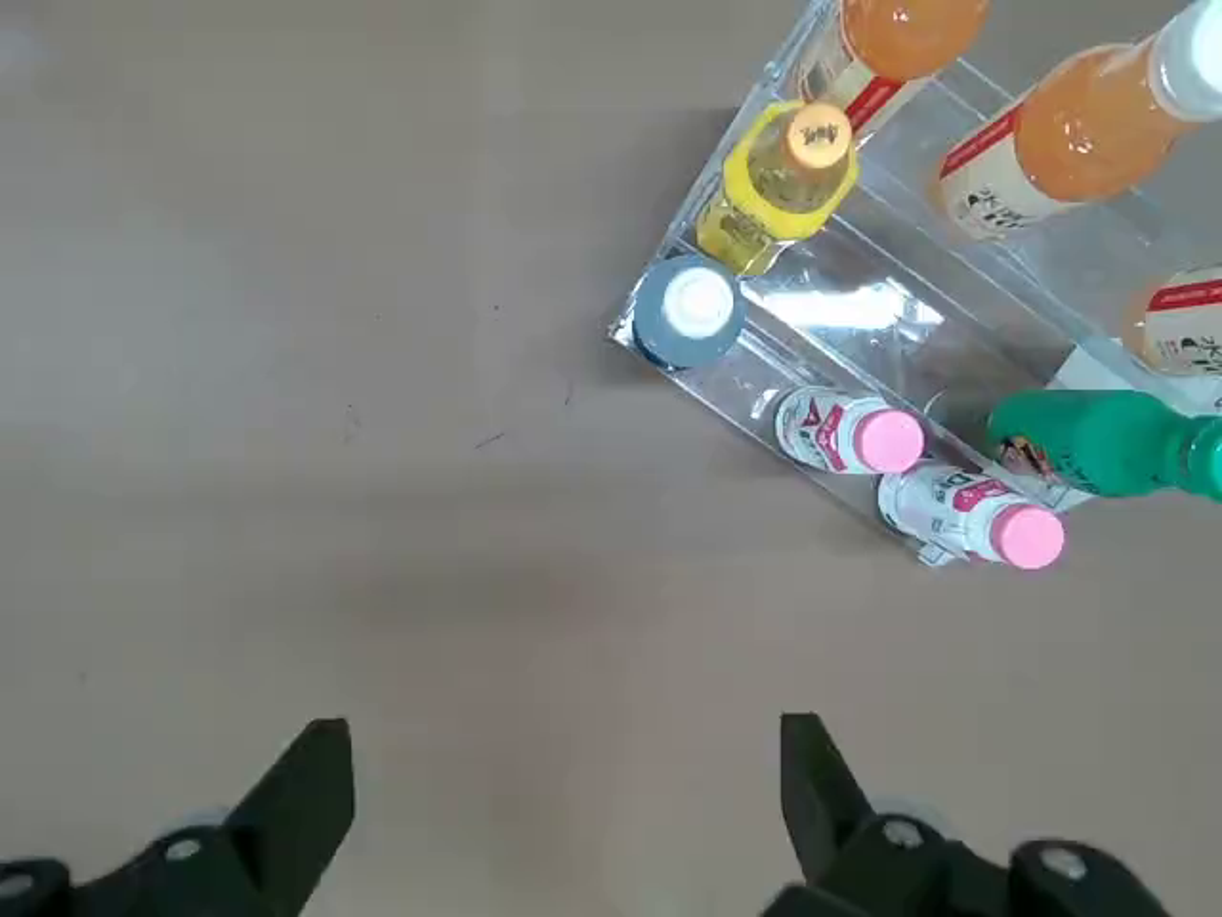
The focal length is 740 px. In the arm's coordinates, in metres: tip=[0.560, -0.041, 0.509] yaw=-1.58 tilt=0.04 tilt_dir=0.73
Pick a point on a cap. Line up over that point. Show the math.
Cap: at (1028, 535)
Where the gripper would land: (619, 472)
Gap right in the picture ≈ 0.257 m
Gap up in the picture ≈ -0.020 m
Picture right, in the arm's axes = (cos(yaw), sin(yaw)) = (cos(-1.58), sin(-1.58)) = (-0.009, -1.000)
Picture up, in the arm's axes = (-sin(yaw), cos(yaw)) = (1.000, -0.009)
Move = gap right * picture right + gap up * picture up = 0.257 * (-0.009, -1.000) + (-0.020) * (1.000, -0.009) = (-0.022, -0.257) m
Target = tip + move = (0.560, -0.041) + (-0.022, -0.257) = (0.538, -0.298) m
Length of the move = sqrt((-0.022)^2 + (-0.257)^2) = 0.258 m
Lined up to begin with (within 0.02 m)? 0.258 >= 0.02, so no
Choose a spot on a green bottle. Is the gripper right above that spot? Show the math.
Green bottle: at (1114, 444)
Where the gripper would land: (619, 472)
Gap right in the picture ≈ 0.289 m
Gap up in the picture ≈ 0.039 m
Picture right, in the arm's axes = (cos(yaw), sin(yaw)) = (cos(-1.58), sin(-1.58)) = (-0.009, -1.000)
Picture up, in the arm's axes = (-sin(yaw), cos(yaw)) = (1.000, -0.009)
Move = gap right * picture right + gap up * picture up = 0.289 * (-0.009, -1.000) + 0.039 * (1.000, -0.009) = (0.036, -0.289) m
Target = tip + move = (0.560, -0.041) + (0.036, -0.289) = (0.596, -0.330) m
Length of the move = sqrt(0.036^2 + (-0.289)^2) = 0.291 m
Lined up (within 0.02 m)? 0.291 >= 0.02, so no
